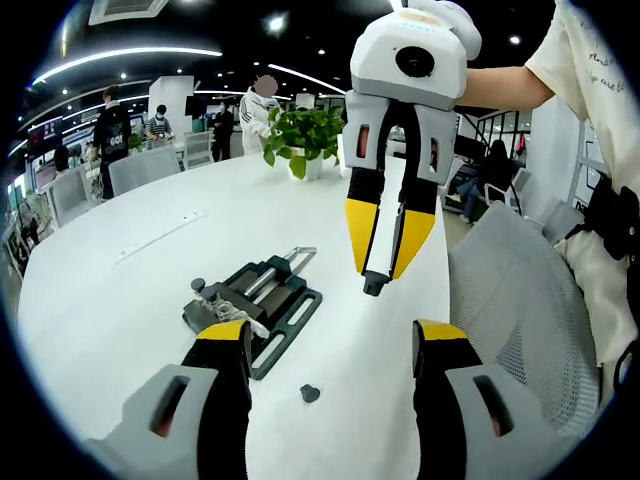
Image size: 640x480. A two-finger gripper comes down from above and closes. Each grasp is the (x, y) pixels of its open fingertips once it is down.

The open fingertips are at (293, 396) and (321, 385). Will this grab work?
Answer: Yes

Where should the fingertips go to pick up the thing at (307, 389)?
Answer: [[289, 393], [330, 394]]

